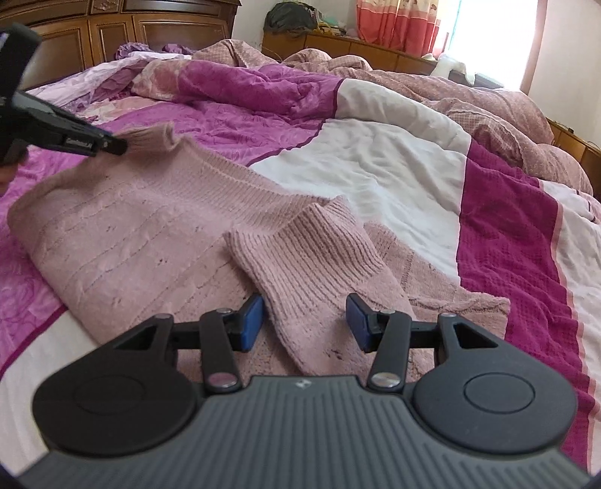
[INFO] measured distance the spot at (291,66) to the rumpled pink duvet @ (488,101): 0.739 meters
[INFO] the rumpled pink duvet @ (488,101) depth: 0.674 meters
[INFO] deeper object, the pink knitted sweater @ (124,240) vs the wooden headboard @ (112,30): the wooden headboard
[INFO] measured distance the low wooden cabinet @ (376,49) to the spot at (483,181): 1.938 meters
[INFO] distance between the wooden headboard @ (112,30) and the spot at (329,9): 1.969 meters
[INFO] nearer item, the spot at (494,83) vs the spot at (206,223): the spot at (206,223)
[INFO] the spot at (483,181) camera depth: 0.355 meters
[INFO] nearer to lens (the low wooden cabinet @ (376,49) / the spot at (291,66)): the spot at (291,66)
